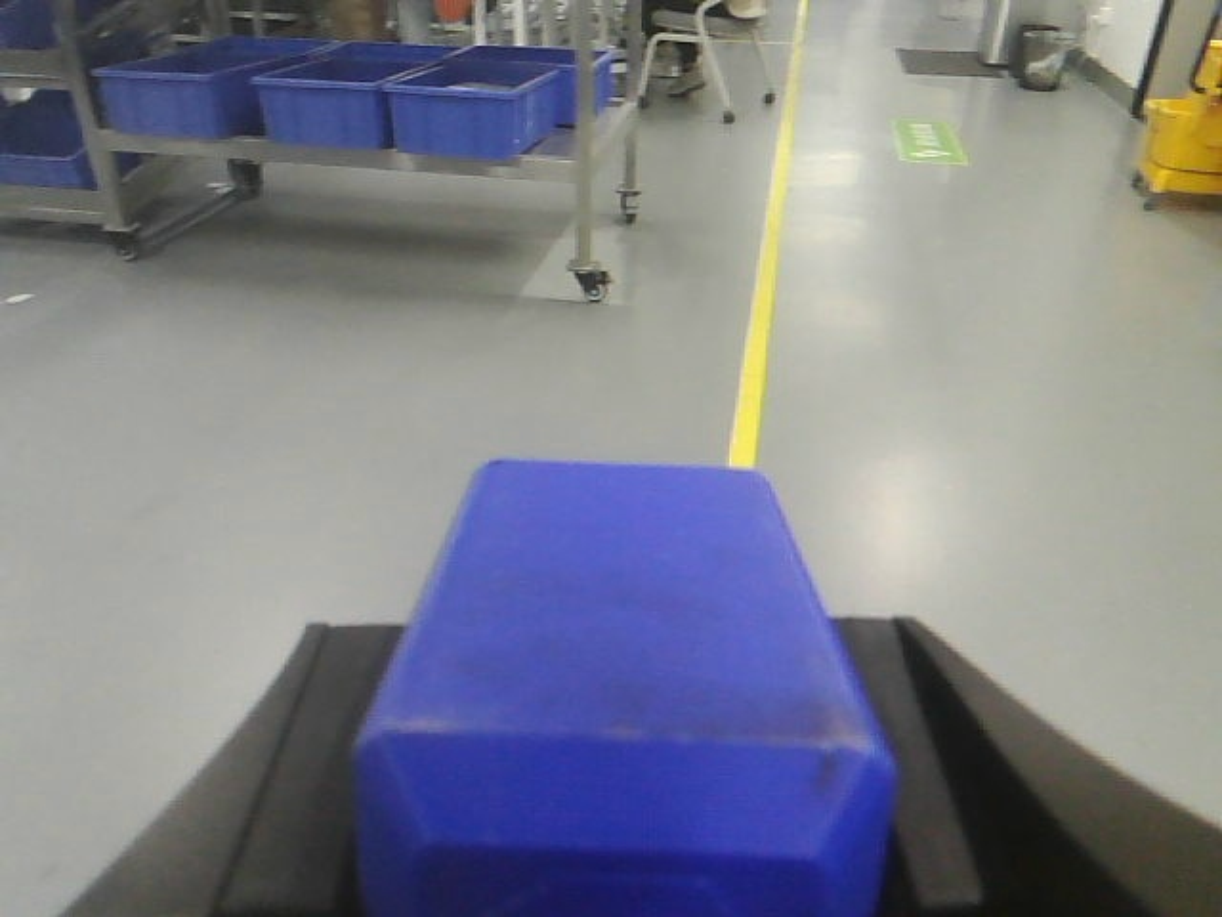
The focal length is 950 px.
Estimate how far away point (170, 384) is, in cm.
225.2
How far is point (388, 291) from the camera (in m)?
2.711
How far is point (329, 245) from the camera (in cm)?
301.4
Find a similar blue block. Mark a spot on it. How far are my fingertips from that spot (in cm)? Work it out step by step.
Where the fingertips would meet: at (611, 663), depth ~ 12.0 cm
Similar blue block: at (621, 725), depth ~ 7.5 cm
Ahead = object depth - fingertip depth = 7.5 - 12.0 = -4.5 cm
Right of the fingertips ~ 0.1 cm
Down from the fingertips ~ -0.6 cm
Straight-line distance = sqrt(ahead**2 + right**2 + down**2) = sqrt((-4.5)**2 + 0.1**2 + (-0.6)**2) = 4.5 cm
